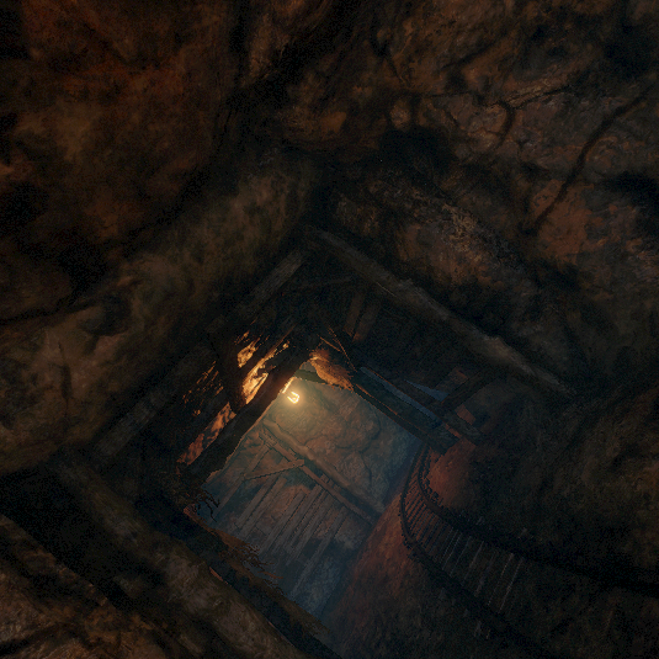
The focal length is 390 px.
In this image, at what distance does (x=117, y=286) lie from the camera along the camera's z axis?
413 centimetres

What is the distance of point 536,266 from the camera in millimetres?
5006

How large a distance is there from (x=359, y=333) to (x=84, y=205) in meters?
5.04

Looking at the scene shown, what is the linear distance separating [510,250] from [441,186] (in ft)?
4.34

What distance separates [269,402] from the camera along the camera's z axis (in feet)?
24.5

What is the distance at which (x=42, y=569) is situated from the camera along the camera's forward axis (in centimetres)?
334

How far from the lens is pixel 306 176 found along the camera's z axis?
17.8 feet

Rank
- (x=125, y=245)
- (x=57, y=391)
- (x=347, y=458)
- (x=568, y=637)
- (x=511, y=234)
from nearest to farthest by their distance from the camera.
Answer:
(x=568, y=637), (x=57, y=391), (x=125, y=245), (x=511, y=234), (x=347, y=458)

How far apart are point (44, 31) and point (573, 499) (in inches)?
212

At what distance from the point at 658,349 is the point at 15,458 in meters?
6.28

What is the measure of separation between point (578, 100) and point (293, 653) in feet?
20.7

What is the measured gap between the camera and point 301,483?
12571 mm

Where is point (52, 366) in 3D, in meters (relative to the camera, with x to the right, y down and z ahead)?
(-2.64, 0.35, 3.78)

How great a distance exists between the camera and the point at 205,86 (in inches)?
135

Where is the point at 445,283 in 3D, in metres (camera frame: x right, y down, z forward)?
(1.64, -0.65, 5.57)

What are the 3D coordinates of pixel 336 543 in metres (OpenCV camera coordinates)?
(0.22, 6.21, 11.62)

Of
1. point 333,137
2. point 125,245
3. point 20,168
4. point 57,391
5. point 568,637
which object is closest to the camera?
point 20,168

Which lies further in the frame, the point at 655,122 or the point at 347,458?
the point at 347,458

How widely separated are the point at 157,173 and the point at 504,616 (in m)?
5.14

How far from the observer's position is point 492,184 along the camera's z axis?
204 inches

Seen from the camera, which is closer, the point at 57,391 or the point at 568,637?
the point at 568,637

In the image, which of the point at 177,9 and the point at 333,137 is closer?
the point at 177,9

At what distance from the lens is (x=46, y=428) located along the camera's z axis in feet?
12.3
